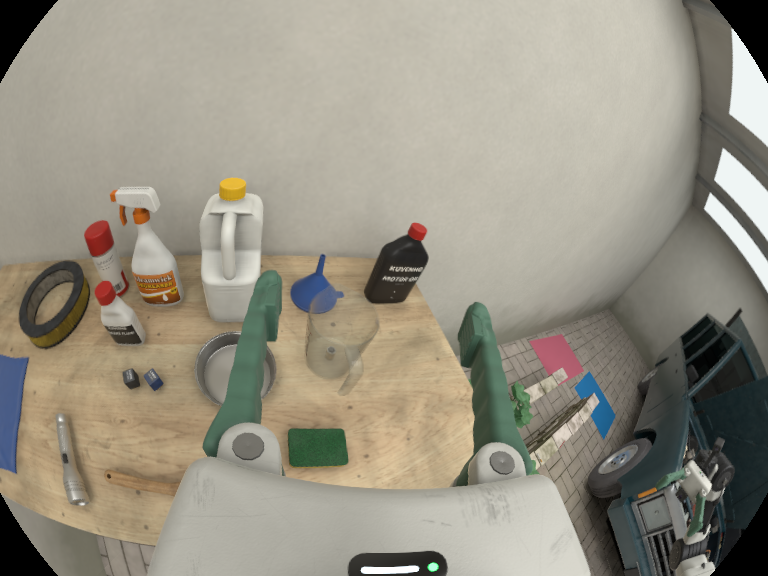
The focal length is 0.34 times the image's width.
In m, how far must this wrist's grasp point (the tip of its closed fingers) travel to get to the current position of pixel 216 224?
0.36

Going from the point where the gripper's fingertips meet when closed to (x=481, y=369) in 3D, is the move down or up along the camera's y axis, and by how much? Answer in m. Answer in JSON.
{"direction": "down", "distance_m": 0.029}

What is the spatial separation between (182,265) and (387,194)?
1.845 ft

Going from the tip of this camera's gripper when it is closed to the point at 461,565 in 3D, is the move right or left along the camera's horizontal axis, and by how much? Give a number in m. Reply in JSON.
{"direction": "right", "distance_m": 0.022}

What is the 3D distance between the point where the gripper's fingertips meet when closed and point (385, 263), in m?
0.41

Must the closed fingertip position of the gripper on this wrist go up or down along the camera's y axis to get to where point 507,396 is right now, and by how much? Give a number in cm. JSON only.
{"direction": "down", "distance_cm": 3.4}

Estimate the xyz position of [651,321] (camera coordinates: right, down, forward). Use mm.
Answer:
(5375, 673, 3267)

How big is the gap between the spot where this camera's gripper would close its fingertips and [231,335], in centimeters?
38.2

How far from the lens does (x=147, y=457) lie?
0.23m

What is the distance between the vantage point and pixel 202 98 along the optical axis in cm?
31.8

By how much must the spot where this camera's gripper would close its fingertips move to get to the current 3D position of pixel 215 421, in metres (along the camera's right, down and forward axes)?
(-0.045, 0.028, -0.114)

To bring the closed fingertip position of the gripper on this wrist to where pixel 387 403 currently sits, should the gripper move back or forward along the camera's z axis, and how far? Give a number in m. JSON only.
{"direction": "forward", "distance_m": 0.310}

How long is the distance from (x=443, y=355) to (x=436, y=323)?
4.01 inches

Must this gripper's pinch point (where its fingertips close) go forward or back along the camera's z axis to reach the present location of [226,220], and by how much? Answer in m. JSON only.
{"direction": "forward", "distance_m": 0.179}

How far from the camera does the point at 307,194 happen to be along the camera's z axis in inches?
22.62

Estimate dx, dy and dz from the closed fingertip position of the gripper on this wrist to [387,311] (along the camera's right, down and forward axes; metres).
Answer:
(0.015, 0.047, 0.490)

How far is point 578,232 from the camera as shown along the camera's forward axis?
1.17 meters

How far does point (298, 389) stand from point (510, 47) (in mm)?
911

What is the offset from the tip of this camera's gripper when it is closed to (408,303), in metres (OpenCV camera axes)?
(0.074, 0.030, 0.539)

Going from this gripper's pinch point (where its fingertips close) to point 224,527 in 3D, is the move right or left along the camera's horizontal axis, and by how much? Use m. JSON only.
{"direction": "left", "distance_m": 0.024}
